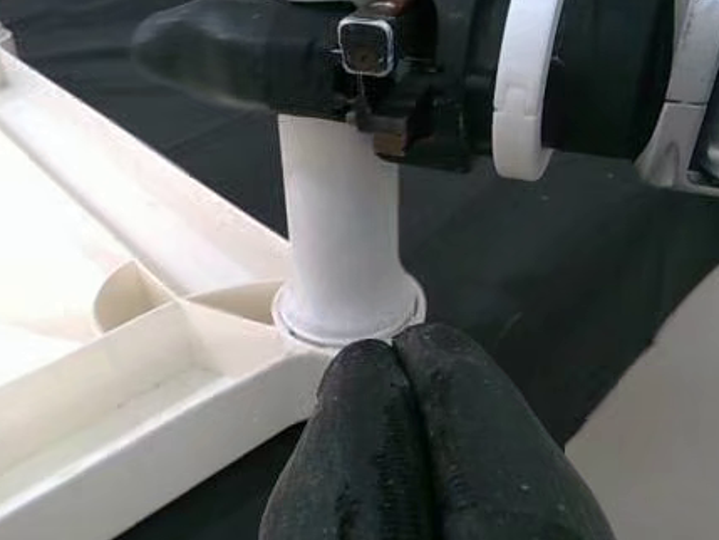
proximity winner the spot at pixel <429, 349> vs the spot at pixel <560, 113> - The spot at pixel <429, 349>
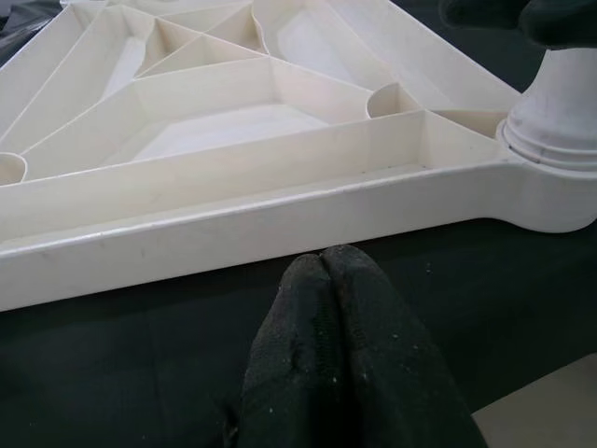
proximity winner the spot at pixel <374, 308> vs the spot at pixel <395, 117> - The spot at pixel <374, 308>
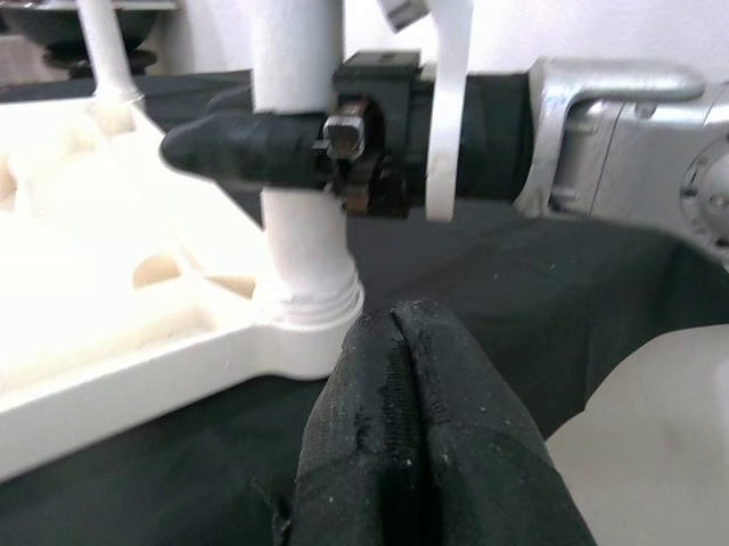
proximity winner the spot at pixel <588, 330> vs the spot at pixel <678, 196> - The spot at pixel <678, 196>
